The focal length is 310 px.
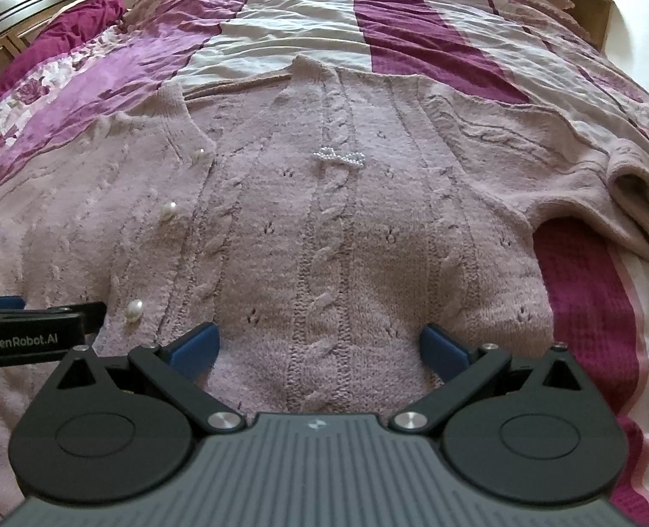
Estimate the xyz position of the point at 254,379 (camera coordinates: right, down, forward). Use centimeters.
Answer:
(-3.2, 5.3, 13.5)

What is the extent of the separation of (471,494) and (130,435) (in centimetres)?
6.1

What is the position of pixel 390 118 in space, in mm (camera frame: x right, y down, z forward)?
(57, -123, 245)

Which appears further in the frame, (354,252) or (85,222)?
(85,222)

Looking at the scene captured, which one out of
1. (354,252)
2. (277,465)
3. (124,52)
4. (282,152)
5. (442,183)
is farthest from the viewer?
(124,52)

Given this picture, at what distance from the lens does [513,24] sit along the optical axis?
1.569 feet

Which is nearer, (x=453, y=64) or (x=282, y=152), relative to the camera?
(x=282, y=152)

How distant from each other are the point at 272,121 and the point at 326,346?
0.20m

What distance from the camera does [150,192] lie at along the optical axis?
213mm

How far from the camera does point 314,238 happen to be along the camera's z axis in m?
0.17

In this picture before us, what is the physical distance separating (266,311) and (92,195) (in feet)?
0.69

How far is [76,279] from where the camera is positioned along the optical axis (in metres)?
0.17

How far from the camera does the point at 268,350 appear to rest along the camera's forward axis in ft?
0.47

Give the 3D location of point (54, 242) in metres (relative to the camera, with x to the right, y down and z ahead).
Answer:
(-0.221, -0.014, 0.189)

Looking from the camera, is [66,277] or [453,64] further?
[453,64]

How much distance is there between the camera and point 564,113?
25.5cm

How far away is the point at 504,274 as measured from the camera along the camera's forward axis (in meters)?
0.15

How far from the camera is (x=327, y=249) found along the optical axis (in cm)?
16.6

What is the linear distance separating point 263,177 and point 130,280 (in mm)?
109

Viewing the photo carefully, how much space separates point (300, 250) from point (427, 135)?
14.7 cm

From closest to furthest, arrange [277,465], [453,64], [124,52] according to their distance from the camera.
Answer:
1. [277,465]
2. [453,64]
3. [124,52]

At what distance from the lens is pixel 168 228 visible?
177 mm

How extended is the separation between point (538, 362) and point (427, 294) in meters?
0.08
